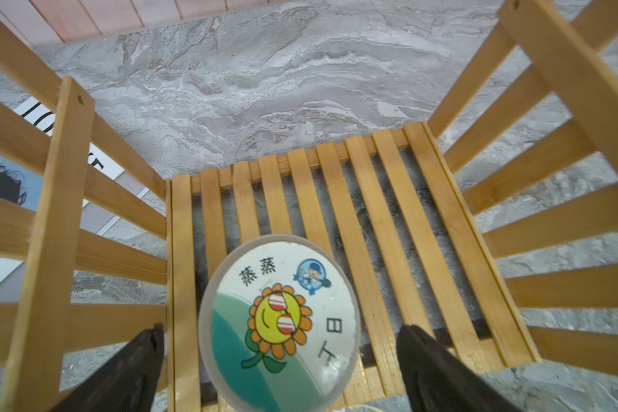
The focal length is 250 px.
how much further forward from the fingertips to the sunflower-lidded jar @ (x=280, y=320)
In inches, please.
0.9

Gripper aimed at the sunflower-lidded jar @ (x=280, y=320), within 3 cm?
yes

